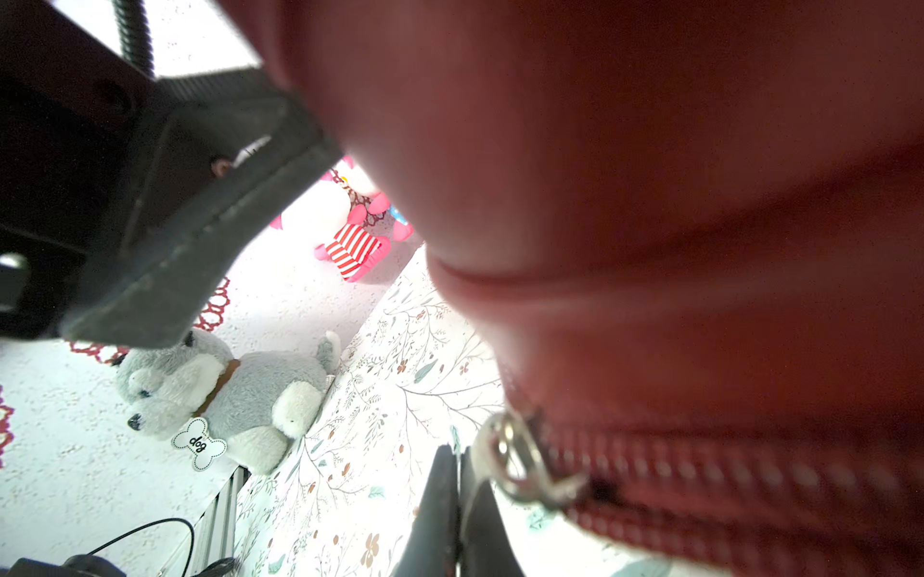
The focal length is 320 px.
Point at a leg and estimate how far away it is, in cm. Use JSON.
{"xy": [258, 447], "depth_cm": 41.4}
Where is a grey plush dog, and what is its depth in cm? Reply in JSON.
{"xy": [258, 397], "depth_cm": 42.0}
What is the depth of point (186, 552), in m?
0.468
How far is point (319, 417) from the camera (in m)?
0.444
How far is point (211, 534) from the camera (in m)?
0.445
